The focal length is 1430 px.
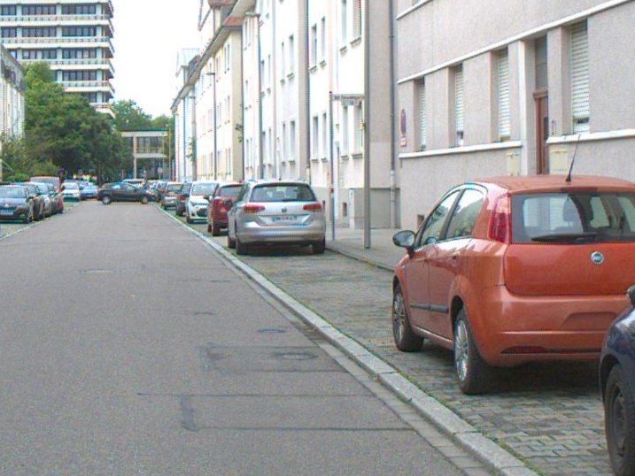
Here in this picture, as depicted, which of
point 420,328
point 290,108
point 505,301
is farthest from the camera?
point 290,108

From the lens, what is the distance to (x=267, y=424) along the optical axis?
9.20 meters

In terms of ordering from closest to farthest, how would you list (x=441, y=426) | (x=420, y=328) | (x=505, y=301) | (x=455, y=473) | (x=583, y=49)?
(x=455, y=473)
(x=441, y=426)
(x=505, y=301)
(x=420, y=328)
(x=583, y=49)

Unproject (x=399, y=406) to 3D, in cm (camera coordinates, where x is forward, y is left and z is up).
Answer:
(1007, -56, -111)

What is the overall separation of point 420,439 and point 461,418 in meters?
0.63

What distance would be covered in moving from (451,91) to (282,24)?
2849 centimetres

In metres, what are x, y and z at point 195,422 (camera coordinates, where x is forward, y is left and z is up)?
(9.28, 0.79, -1.14)

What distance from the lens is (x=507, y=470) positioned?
25.9 feet

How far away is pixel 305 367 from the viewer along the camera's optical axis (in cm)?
1207

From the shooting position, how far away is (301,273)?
23.0 metres

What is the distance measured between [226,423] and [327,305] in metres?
8.15

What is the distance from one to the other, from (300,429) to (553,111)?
1322 cm

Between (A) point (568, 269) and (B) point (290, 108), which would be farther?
(B) point (290, 108)

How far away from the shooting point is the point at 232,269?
2465 cm

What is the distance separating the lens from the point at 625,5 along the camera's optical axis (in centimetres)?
1837

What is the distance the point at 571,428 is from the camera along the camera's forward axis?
8867 millimetres

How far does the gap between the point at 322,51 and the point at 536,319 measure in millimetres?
38981

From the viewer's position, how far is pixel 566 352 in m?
9.89

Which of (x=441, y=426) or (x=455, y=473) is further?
(x=441, y=426)

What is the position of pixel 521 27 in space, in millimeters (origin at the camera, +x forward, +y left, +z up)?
(23006, -3193, 3177)

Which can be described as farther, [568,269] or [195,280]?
[195,280]

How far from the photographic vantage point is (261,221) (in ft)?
92.8

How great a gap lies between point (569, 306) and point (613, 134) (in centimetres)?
935
